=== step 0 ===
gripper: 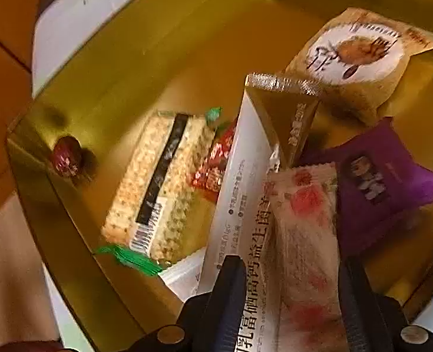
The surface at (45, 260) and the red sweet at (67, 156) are 10.7 cm apart.
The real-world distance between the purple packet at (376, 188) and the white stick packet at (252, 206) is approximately 5.9 cm.
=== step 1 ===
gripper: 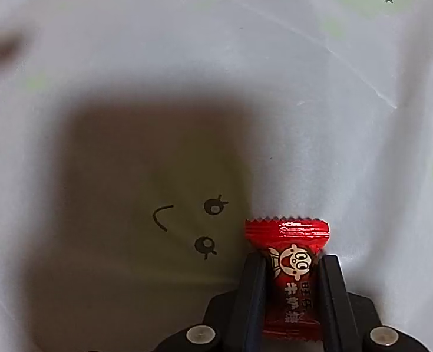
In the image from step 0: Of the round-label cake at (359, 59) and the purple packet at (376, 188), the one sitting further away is the round-label cake.
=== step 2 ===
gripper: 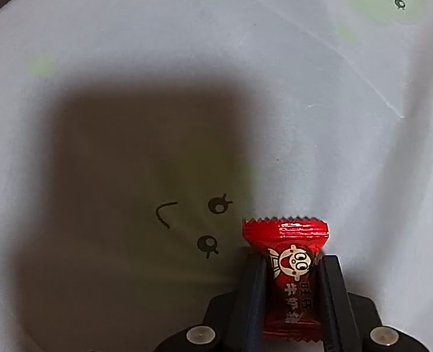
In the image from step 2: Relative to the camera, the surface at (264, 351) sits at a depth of 11.1 cm.
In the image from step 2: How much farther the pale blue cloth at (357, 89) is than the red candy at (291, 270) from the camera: 3.3 cm.
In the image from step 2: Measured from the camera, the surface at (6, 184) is 12.5 cm away.
